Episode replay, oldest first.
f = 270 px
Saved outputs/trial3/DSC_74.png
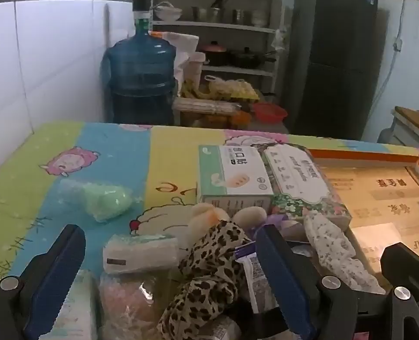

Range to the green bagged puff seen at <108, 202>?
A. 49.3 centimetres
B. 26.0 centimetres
B
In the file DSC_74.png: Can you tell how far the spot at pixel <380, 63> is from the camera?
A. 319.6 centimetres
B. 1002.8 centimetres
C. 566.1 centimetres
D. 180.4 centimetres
D
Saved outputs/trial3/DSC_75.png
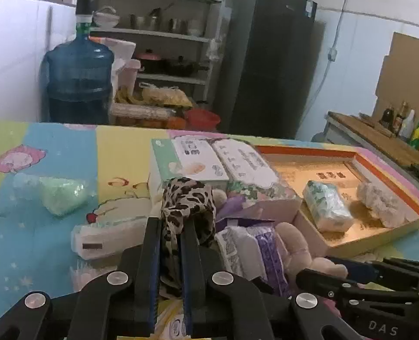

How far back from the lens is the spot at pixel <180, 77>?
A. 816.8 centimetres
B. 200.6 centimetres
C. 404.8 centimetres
B
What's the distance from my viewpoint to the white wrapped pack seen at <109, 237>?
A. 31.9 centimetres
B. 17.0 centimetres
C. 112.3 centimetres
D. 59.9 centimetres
B
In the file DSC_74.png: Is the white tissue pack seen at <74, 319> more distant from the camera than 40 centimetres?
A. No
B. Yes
A
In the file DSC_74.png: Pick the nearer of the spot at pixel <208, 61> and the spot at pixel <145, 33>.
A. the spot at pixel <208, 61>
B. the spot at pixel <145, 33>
B
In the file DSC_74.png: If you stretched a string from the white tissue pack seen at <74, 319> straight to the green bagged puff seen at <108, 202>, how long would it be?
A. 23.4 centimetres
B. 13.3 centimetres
B
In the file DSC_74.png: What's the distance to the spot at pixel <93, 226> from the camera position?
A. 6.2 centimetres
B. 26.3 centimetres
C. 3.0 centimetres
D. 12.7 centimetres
B
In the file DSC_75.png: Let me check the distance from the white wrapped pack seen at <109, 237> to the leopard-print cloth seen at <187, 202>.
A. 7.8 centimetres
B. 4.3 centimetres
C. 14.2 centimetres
A
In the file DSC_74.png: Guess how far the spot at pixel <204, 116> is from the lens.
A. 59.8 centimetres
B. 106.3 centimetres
B
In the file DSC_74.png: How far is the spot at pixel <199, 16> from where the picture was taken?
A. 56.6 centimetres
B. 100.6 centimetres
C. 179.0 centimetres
C
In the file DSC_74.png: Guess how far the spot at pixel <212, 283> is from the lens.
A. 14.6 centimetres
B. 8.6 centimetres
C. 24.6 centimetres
A
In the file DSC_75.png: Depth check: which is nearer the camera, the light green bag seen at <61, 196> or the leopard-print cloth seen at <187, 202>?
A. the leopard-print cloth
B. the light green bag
A
